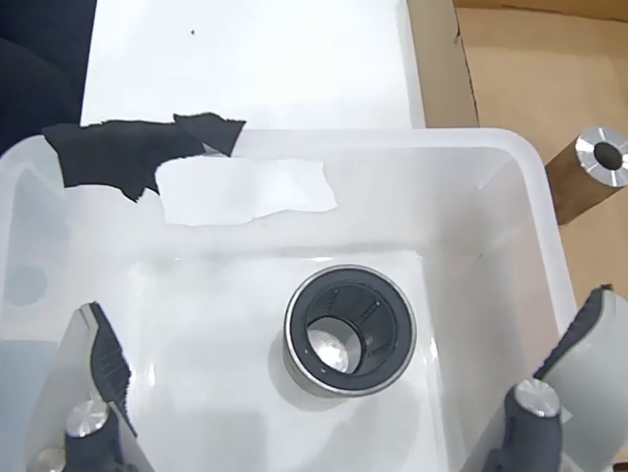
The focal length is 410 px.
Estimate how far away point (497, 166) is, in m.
0.162
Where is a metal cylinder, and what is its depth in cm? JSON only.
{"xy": [599, 164], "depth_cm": 21.1}
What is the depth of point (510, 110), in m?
0.278
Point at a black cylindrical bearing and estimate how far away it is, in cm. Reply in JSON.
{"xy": [341, 336], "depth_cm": 22.0}
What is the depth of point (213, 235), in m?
0.214
